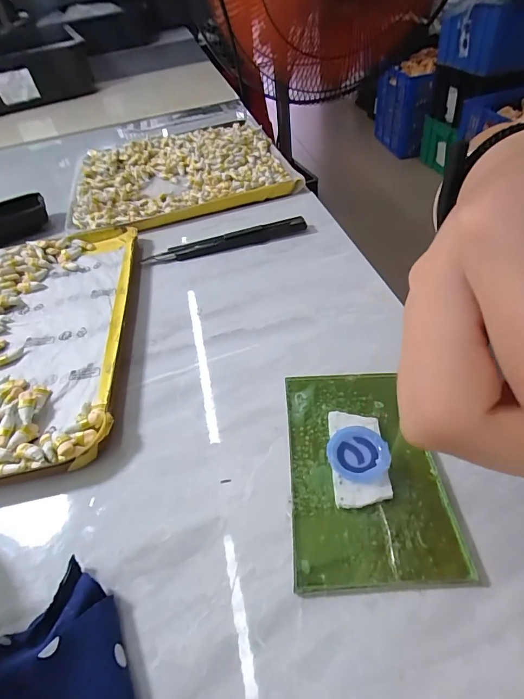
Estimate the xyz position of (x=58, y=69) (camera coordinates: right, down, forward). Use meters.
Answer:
(-0.402, -0.553, 0.739)

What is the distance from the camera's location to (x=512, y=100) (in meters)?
1.541

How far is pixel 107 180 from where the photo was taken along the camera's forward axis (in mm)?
437

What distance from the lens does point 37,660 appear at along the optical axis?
130 millimetres

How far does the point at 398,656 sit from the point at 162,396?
6.45 inches

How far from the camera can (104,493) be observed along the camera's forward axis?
0.187m

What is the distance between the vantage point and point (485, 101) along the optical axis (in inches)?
59.57

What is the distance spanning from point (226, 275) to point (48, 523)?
0.661ft

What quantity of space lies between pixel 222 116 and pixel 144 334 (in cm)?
49.1

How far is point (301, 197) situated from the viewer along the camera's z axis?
380mm

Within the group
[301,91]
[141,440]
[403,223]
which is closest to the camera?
[141,440]

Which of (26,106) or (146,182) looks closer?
(146,182)

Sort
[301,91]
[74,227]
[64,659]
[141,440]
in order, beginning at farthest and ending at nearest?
1. [301,91]
2. [74,227]
3. [141,440]
4. [64,659]

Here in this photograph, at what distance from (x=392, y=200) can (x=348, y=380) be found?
192.5 centimetres

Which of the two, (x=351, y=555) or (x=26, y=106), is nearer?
(x=351, y=555)

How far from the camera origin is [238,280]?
295 mm

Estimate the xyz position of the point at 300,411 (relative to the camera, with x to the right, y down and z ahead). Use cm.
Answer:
(2.0, 3.3, 20.1)

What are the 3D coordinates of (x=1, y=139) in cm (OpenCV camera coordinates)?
(-52.8, -42.7, 76.1)

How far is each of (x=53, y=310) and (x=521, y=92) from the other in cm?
198.0

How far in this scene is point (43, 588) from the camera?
0.531 feet

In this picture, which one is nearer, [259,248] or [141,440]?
[141,440]

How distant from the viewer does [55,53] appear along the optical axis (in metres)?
0.723

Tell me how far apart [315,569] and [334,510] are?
2.4cm
